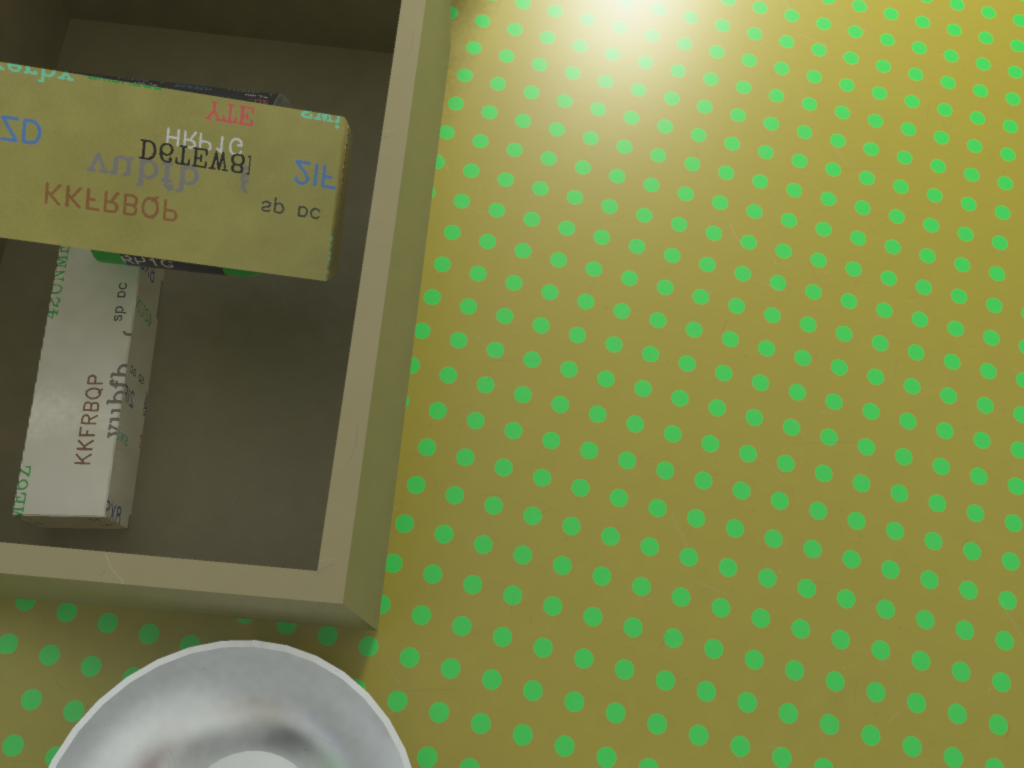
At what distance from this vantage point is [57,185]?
0.40 metres

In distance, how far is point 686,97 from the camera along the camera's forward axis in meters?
0.62

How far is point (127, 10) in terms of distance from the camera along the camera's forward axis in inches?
23.37

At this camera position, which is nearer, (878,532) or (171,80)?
(878,532)

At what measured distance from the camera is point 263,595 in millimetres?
338

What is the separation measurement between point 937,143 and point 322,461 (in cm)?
45.5

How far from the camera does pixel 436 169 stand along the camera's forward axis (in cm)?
59.1

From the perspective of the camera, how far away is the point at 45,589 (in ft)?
1.32

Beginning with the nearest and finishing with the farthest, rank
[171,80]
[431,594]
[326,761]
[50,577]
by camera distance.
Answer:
1. [50,577]
2. [326,761]
3. [431,594]
4. [171,80]

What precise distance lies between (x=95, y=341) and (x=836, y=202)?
459 mm

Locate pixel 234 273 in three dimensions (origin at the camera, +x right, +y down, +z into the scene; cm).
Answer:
(-14.8, -5.9, 49.2)

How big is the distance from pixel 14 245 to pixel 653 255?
38.9cm

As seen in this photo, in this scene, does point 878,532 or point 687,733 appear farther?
point 878,532

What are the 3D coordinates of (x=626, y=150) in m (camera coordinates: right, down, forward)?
(0.075, -0.153, 0.604)

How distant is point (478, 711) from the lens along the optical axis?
0.49 m

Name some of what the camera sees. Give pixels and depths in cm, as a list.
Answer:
- box (90, 395): 48.8 cm

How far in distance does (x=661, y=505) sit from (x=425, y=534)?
136 mm

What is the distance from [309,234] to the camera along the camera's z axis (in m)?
0.41
